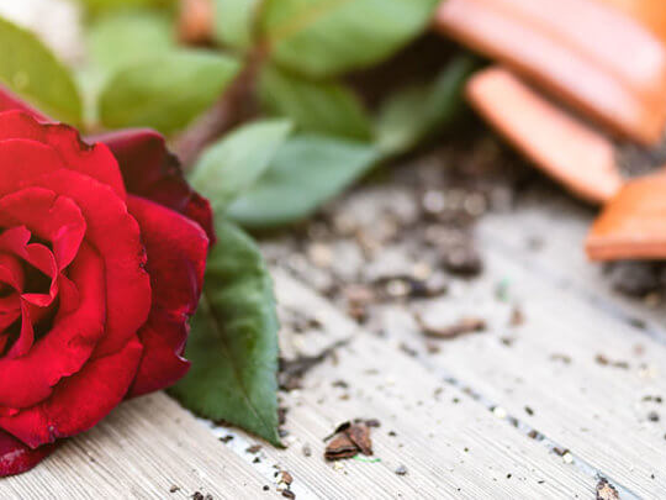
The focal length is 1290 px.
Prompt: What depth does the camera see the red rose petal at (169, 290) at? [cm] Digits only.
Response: 27.9

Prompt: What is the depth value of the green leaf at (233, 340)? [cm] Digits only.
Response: 30.2

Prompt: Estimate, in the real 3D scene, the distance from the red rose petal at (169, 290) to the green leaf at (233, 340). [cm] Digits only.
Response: 2.8

